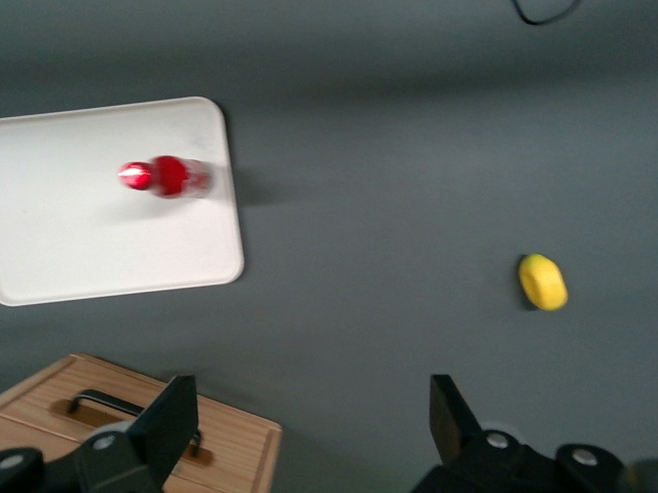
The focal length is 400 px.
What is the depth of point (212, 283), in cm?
58.6
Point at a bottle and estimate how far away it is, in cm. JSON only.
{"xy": [172, 177], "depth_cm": 43.8}
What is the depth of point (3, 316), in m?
0.588
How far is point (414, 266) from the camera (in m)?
0.591
